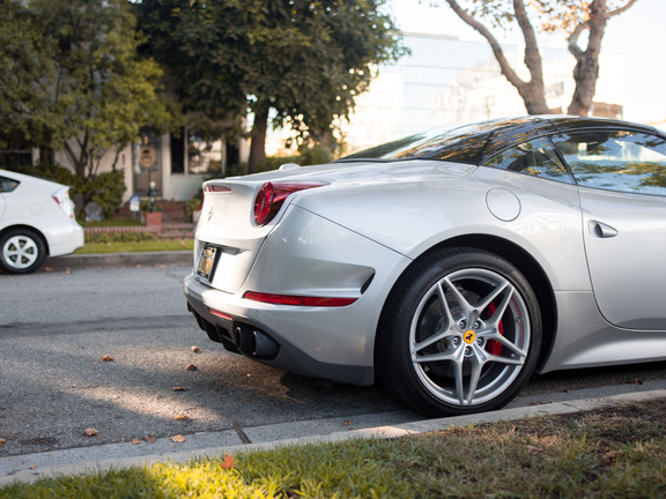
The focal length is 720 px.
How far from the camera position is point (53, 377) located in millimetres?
4425

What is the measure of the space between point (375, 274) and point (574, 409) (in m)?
1.11

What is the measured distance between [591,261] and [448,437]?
130cm

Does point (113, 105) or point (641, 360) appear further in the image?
point (113, 105)

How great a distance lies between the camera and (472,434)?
3.00 m

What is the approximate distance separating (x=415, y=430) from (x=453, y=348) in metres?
0.51

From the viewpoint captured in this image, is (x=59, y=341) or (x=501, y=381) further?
(x=59, y=341)

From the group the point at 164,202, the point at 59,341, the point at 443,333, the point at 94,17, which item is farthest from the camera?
the point at 164,202

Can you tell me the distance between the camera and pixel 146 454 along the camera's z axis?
3.14m

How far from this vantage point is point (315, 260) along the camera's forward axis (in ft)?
10.8

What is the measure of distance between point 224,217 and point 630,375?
260 cm

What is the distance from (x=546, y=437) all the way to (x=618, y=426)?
357 mm

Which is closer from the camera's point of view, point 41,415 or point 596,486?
point 596,486

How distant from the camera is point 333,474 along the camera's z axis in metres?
2.57

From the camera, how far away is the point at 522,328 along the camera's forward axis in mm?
3593

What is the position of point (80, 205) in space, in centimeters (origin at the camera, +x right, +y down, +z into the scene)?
(-596, -105, 1719)

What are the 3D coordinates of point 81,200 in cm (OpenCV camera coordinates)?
(-594, -116, 1722)

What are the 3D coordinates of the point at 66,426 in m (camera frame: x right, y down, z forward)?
(-1.30, 0.87, 3.55)

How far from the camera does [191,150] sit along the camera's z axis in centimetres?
2123

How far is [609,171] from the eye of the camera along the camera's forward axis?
4.01 m

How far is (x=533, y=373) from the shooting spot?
387cm

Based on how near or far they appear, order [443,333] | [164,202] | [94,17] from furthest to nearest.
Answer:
1. [164,202]
2. [94,17]
3. [443,333]

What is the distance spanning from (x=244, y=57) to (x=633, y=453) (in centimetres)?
1481
